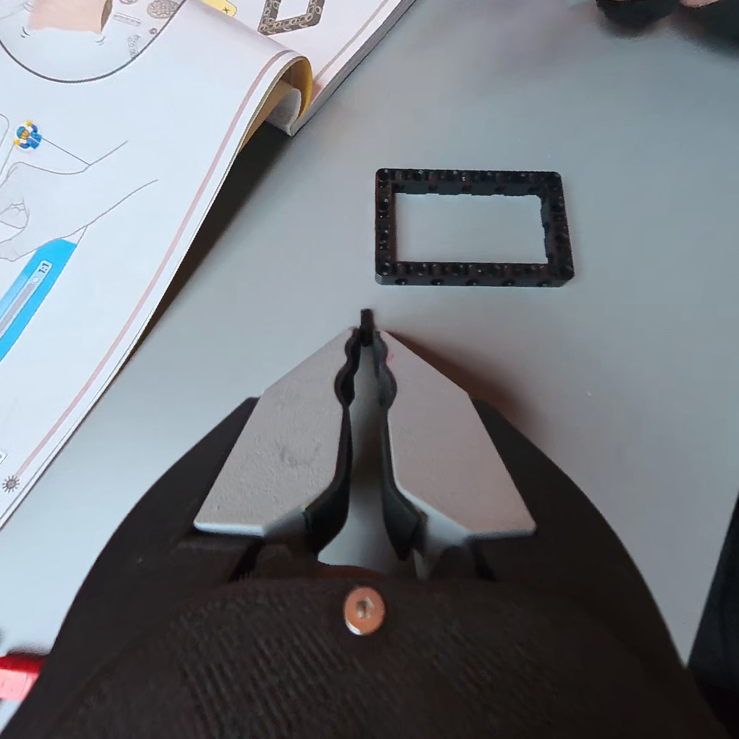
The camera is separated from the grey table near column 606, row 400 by 15.1 centimeters.
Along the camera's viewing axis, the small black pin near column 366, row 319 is 15.3 centimeters out.
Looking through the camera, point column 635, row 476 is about 14.4 centimeters away.
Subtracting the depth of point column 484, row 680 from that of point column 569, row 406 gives 10.6 centimeters.
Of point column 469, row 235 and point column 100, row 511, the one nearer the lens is point column 100, row 511.
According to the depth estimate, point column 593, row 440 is 14.7 centimeters from the camera.
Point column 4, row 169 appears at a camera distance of 15.0 centimeters.
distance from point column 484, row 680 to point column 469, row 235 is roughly 16.3 centimeters
